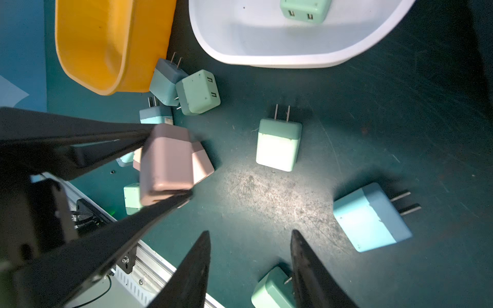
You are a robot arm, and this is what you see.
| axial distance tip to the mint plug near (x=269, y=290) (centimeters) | 4.5 |
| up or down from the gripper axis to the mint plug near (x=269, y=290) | down |
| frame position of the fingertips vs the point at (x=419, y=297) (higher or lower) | higher |
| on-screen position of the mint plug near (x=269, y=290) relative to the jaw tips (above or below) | below |
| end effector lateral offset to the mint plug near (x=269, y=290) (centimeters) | 2.1 to the right |
